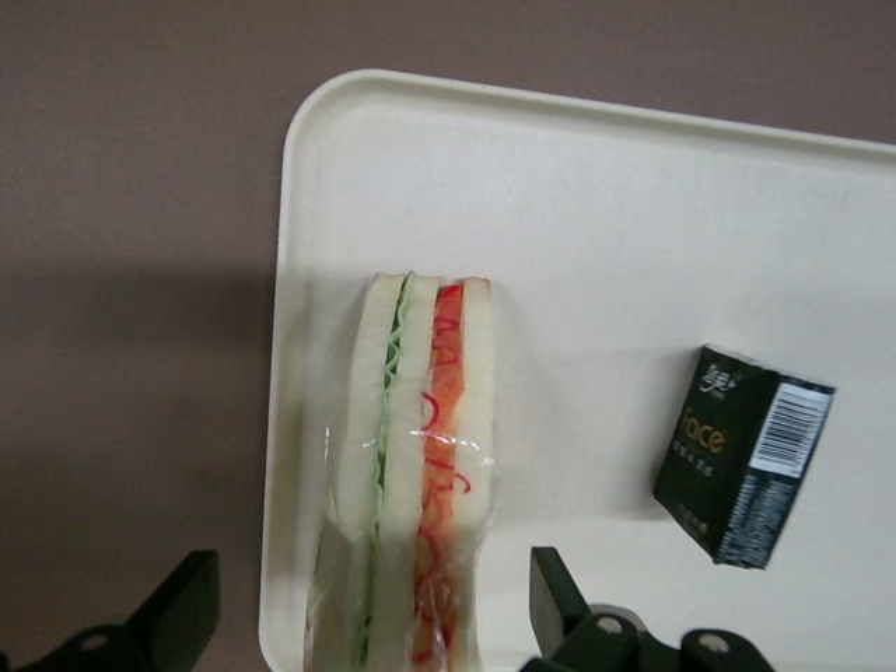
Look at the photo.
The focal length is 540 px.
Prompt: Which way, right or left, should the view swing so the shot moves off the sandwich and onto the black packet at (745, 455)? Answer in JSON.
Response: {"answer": "right"}

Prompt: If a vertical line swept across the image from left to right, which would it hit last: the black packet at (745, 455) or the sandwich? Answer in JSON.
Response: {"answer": "the black packet"}

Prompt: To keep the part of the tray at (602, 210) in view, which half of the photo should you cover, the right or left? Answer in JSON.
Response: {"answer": "left"}

